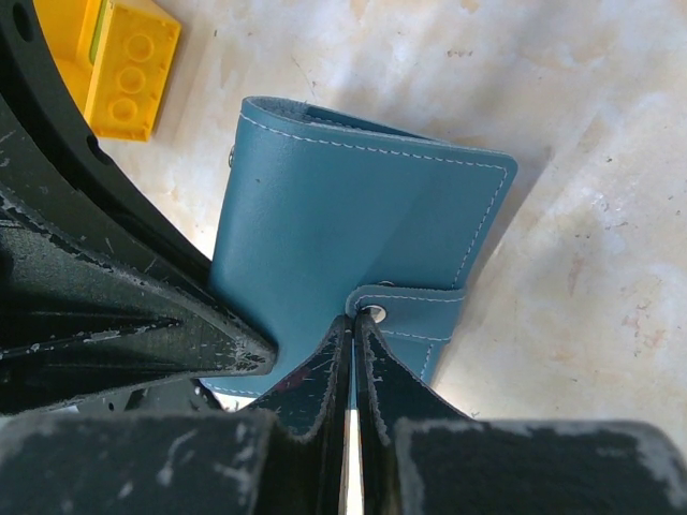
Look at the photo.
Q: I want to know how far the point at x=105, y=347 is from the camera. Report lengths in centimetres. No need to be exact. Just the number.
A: 14
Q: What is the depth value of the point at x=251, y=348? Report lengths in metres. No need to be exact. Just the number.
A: 0.15
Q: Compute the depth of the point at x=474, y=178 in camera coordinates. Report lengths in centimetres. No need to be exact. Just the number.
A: 13
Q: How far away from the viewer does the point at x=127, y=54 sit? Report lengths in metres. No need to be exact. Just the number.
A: 0.22
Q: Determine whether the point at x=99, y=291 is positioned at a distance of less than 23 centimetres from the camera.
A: yes
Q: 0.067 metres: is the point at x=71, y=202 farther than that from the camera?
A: yes
